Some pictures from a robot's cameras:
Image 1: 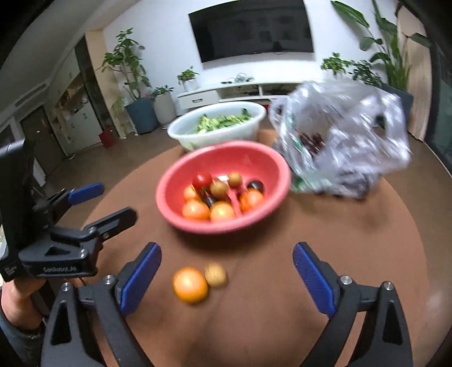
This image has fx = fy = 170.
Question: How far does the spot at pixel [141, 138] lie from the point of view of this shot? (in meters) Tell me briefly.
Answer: 2.211m from the camera.

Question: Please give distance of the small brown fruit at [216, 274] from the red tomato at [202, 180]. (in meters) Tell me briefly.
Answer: approx 0.138m

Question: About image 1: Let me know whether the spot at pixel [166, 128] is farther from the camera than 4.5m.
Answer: No

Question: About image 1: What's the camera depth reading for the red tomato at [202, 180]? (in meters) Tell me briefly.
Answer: Roughly 0.255m from the viewpoint.

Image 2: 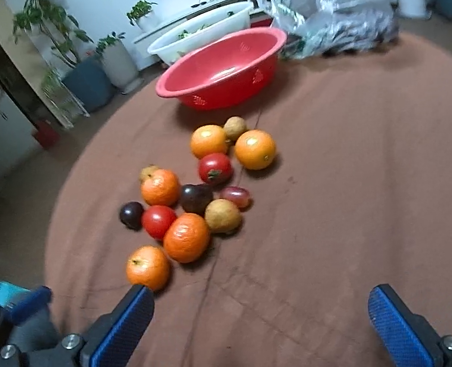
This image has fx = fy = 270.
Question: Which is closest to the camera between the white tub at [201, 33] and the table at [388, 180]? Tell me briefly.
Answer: Closer: the table

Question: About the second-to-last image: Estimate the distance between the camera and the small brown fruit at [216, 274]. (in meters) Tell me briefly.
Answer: 0.175m or so.

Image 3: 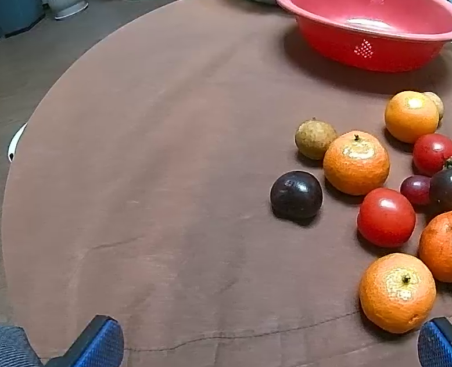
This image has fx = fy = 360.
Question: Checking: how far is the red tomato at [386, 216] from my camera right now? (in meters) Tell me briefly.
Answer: Looks like 0.171m.

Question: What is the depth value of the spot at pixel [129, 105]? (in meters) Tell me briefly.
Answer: Somewhere near 0.310m.

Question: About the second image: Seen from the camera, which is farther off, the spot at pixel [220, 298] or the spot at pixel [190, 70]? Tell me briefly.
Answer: Farther: the spot at pixel [190, 70]

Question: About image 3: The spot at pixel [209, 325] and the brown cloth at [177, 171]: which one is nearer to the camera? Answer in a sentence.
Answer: I'd say the spot at pixel [209, 325].

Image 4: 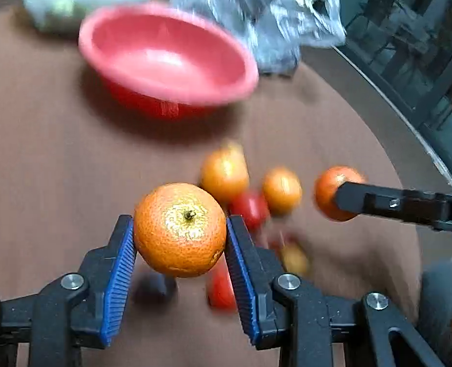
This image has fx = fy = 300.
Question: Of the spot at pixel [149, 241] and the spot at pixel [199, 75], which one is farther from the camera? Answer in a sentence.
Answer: The spot at pixel [199, 75] lies farther out.

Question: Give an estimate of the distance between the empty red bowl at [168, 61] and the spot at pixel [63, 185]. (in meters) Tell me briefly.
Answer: approx 0.227m

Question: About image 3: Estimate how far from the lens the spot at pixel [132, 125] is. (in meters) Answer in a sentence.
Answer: The camera is 0.289m from the spot at pixel [132, 125].

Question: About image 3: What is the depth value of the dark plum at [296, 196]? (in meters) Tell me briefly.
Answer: Approximately 0.195m.

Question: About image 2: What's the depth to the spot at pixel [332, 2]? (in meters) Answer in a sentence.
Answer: The camera is 0.252m from the spot at pixel [332, 2].

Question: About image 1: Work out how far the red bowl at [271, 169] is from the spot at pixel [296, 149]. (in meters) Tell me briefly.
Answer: roughly 0.051m

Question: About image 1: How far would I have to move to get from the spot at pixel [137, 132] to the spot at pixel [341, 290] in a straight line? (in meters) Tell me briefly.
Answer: Around 2.859m, point to point.

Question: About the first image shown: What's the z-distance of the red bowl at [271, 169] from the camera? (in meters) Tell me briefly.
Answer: About 0.260m from the camera.

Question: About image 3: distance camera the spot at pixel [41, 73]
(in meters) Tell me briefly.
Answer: Looks like 1.520m.

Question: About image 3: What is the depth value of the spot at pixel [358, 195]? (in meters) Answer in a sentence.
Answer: That's 0.203m.

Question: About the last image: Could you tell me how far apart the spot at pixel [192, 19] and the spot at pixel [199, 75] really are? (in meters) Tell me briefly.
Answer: Somewhere around 0.077m.

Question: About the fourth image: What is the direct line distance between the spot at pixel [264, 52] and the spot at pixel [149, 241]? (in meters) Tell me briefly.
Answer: Best guess: 0.326m.

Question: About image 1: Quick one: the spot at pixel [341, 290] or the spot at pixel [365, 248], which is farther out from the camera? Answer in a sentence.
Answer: The spot at pixel [365, 248] lies farther out.

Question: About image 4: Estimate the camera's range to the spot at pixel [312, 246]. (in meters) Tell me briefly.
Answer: 0.270m, roughly.

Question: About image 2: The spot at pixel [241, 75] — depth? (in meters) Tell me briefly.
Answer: Depth: 0.280m.

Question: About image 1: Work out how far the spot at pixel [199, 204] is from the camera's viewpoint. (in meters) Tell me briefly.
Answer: About 0.233m.

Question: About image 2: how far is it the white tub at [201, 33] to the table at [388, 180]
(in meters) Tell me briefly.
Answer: Looks like 0.372m.

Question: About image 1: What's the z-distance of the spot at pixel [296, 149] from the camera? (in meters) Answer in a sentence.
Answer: The camera is 0.224m from the spot at pixel [296, 149].

